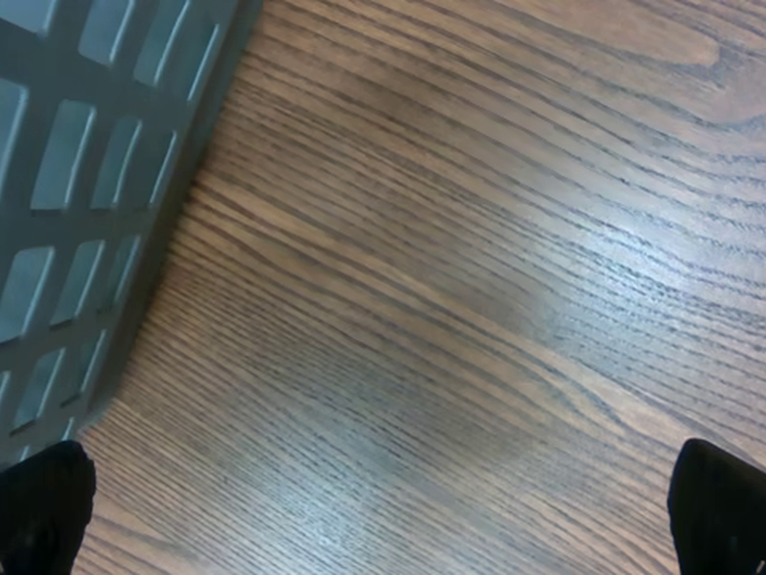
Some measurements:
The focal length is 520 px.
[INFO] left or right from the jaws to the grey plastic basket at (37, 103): left
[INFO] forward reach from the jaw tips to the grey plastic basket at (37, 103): 4 cm
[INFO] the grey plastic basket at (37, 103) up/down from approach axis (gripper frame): up: 6 cm
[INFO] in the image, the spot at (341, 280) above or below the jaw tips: above
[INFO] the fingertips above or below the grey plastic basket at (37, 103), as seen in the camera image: below
